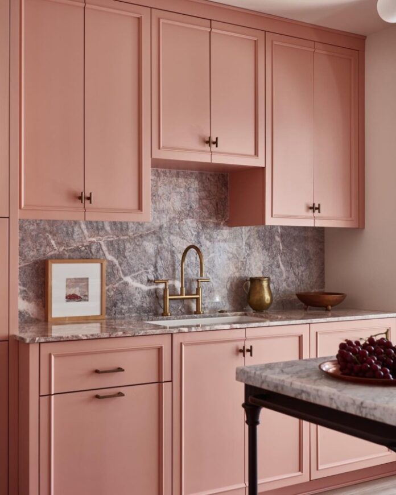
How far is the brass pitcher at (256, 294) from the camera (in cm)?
369.7
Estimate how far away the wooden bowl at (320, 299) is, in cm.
375.0
